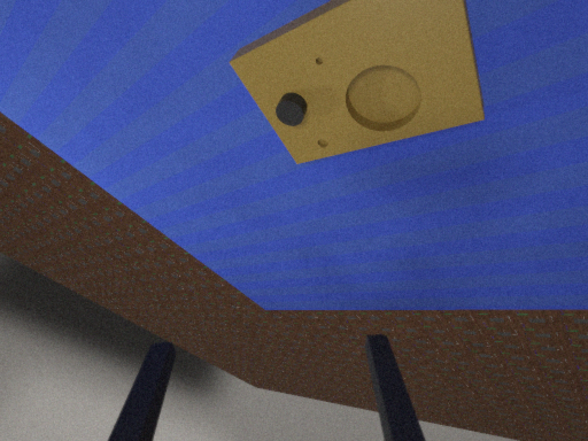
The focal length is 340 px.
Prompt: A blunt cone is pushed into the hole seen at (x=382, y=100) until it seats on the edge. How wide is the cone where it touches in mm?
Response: Around 48 mm.

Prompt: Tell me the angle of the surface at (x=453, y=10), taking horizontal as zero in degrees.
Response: Around 0°.

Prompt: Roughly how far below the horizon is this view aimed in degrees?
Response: Around 34°.

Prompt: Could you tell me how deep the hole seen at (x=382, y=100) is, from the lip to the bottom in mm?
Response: Around 10 mm.

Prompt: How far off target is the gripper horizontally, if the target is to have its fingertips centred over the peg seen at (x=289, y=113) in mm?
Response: Around 45 mm.

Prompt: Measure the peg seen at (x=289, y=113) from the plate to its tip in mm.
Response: Around 10 mm.

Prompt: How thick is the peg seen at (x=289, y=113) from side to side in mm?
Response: Around 20 mm.

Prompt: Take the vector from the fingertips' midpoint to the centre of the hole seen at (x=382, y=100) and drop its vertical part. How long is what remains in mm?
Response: Around 20 mm.

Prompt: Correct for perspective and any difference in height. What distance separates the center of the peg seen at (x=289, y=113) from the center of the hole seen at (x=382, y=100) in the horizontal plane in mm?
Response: Around 61 mm.

